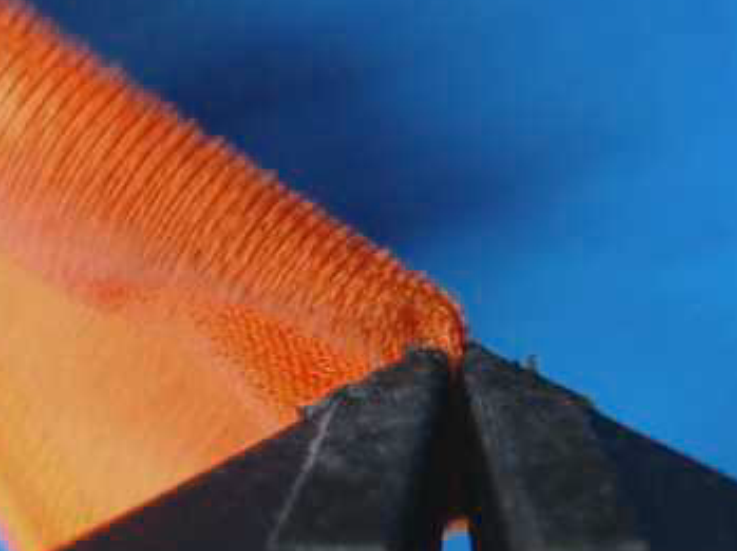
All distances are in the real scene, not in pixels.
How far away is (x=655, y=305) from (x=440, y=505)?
6.28 inches

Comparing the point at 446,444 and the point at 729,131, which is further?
the point at 729,131

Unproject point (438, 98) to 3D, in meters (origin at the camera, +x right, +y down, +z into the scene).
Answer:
(0.015, -0.038, 0.292)

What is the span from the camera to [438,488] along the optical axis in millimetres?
136

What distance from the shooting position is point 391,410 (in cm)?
12.6

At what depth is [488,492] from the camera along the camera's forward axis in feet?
0.39

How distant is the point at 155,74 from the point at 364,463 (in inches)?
7.72

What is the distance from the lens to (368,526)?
0.10 m

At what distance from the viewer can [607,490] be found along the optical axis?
10.0 cm

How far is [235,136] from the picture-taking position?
290mm

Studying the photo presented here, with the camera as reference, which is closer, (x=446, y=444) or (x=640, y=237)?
(x=446, y=444)

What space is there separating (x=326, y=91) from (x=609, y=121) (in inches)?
2.38

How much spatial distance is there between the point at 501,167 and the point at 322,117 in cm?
3.9

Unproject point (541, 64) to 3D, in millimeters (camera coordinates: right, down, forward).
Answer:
(37, -45, 293)

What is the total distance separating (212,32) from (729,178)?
0.374 feet

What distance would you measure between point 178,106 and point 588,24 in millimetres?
89

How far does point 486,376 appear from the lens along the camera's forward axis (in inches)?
5.51

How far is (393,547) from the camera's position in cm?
9.5

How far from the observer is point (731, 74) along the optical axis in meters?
0.29

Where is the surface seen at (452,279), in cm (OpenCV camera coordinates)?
(1.8, 0.1, 28.6)
